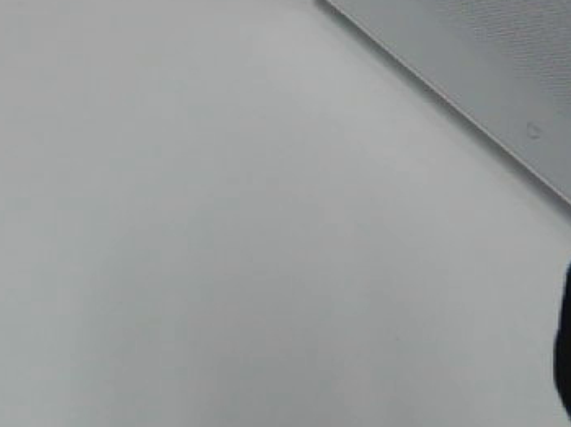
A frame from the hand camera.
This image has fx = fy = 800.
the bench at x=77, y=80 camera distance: 18.1 in
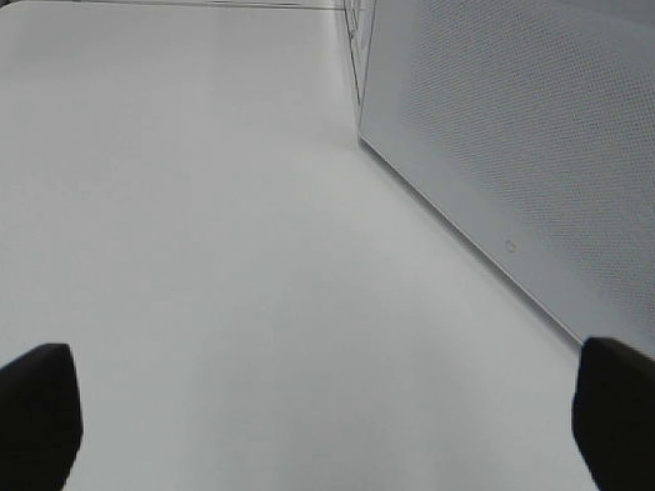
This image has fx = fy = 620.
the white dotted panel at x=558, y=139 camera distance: 13.6 in
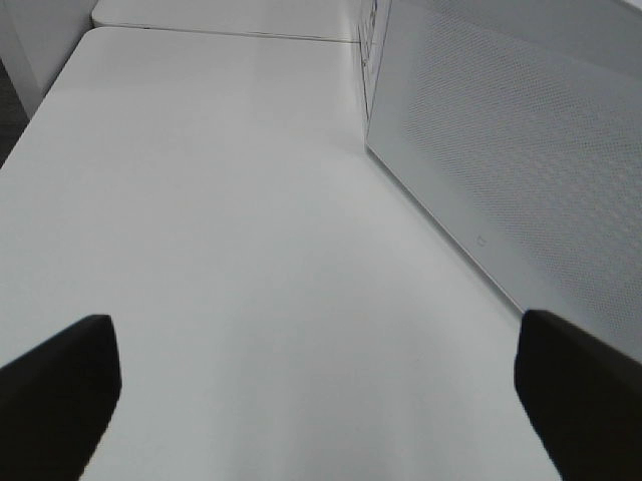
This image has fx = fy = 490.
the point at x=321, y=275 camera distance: 16.6 in
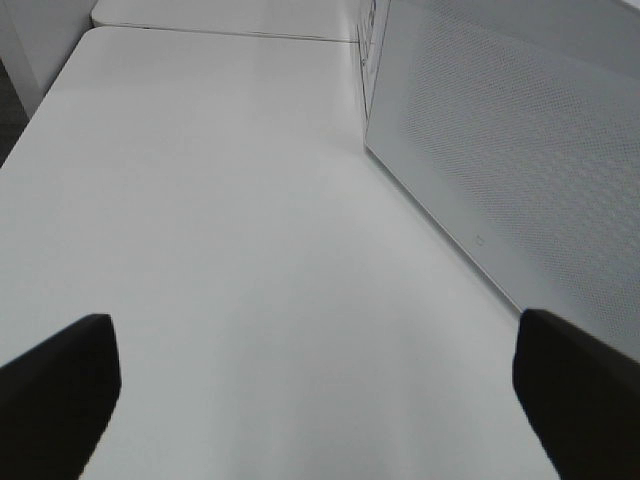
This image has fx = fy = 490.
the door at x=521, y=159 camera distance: 13.7 in
